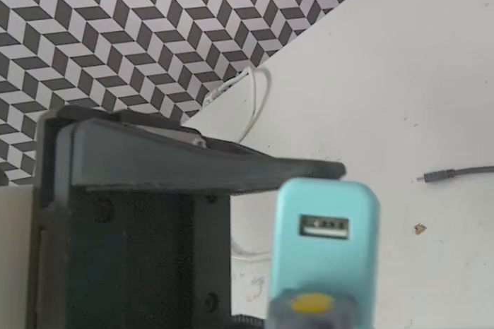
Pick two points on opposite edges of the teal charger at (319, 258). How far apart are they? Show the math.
Real span ≈ 2.4 cm
Edges: (273, 255), (376, 263)
Apparent span = √((376 − 273)² + (263 − 255)²) = 103 px
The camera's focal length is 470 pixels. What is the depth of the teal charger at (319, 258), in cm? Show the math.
Distance = focal length × real span ÷ apparent span = 470 × 2.4 ÷ 103 = 11.0 cm
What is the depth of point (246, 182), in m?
0.132
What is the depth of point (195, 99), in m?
0.702
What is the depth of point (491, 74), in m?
0.459
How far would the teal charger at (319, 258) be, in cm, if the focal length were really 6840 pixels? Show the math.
Distance = focal length × real span ÷ apparent span = 6840 × 2.4 ÷ 103 = 159.4 cm
